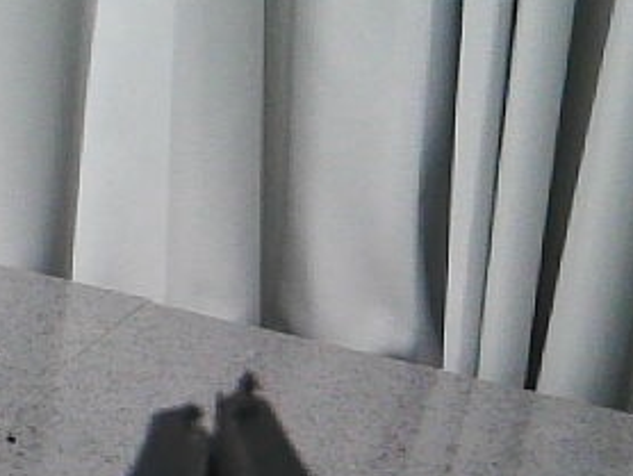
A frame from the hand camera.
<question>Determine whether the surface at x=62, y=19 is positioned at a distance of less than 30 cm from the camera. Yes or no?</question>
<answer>no</answer>
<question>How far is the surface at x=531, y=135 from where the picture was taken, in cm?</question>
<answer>64.7 cm</answer>
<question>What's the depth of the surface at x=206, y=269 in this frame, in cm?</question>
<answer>70.6 cm</answer>
